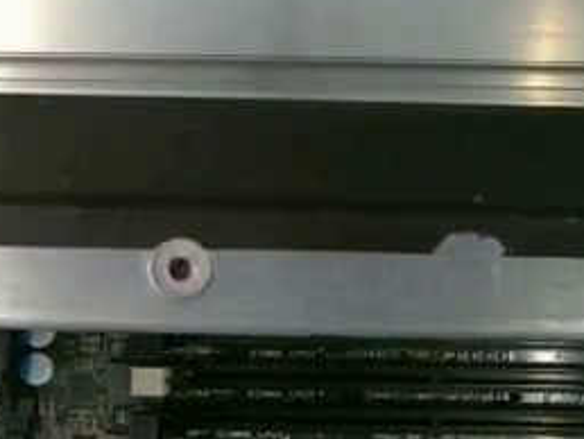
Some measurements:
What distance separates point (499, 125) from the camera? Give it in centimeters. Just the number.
7
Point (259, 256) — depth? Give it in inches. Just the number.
3
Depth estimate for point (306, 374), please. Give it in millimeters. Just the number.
221
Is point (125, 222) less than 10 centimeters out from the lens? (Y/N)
Y
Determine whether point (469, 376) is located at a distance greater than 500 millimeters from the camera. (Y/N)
N
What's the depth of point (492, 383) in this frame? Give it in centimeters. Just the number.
23
